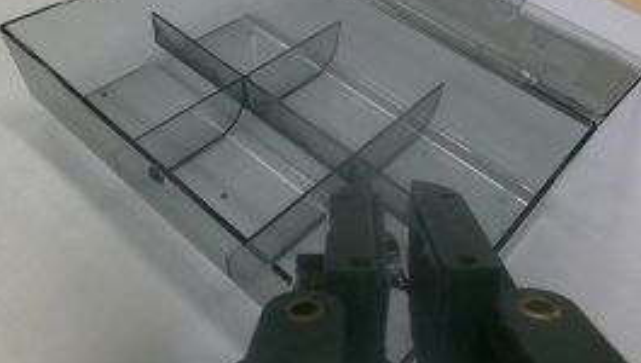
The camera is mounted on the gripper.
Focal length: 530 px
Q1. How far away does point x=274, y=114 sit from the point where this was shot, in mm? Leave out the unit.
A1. 212

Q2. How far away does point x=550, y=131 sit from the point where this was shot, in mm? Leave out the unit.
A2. 222

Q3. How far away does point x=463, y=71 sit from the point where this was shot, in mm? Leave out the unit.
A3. 214

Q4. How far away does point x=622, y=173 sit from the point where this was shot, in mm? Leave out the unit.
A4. 230

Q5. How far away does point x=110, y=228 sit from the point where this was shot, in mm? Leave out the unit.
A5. 193

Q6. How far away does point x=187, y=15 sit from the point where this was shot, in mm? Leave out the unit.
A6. 255

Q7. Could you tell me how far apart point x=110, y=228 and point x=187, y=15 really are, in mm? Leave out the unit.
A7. 115

